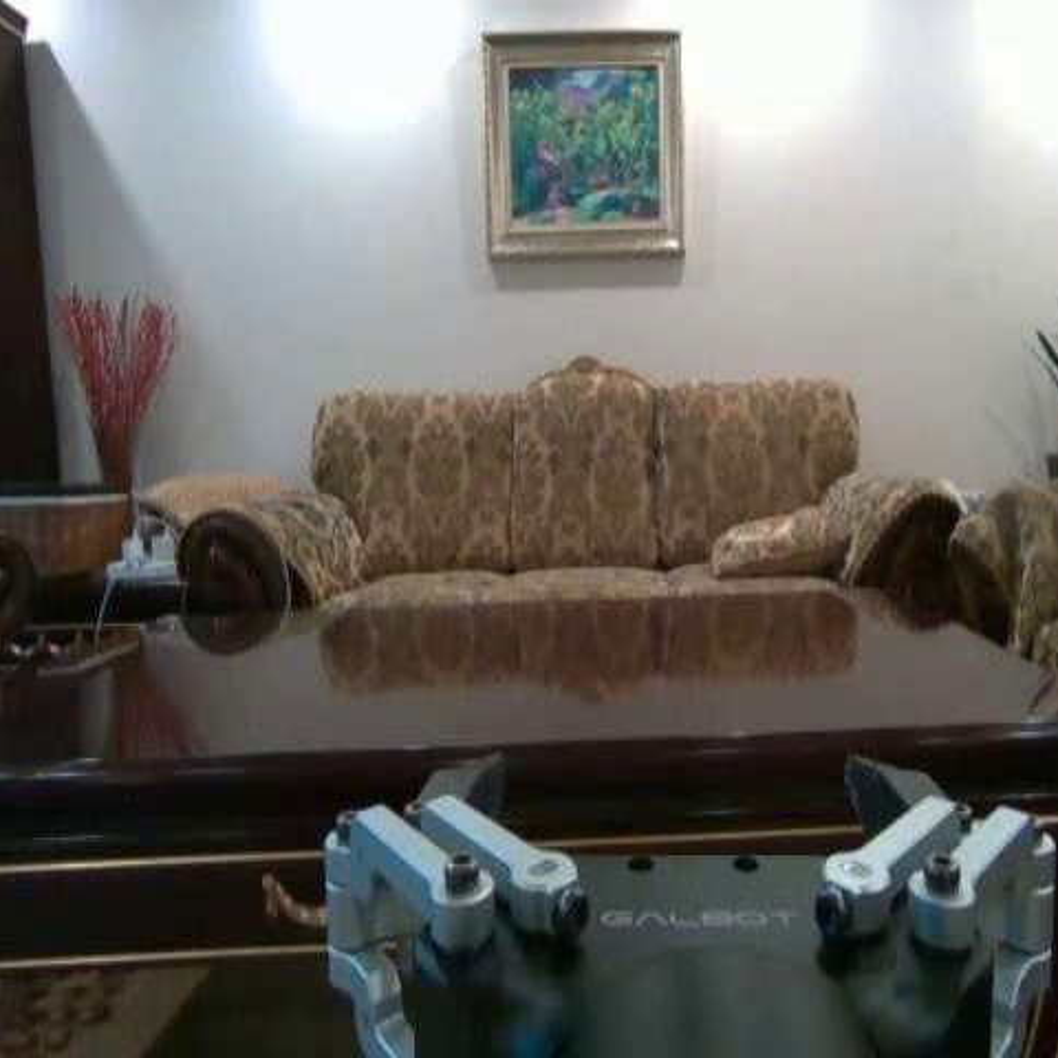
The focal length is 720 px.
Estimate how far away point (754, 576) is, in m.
2.15
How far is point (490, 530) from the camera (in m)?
2.58
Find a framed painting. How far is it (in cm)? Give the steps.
Position in the image: (580, 104)
Edges: (485, 146), (679, 142)
Apparent span = √((679 − 485)² + (146 − 142)²) = 194 px
Physical span ≈ 76.3 cm
Distance from the camera = focal length × physical span / apparent span = 720 × 76.3 / 194 = 283.2 cm
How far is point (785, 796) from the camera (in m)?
0.91
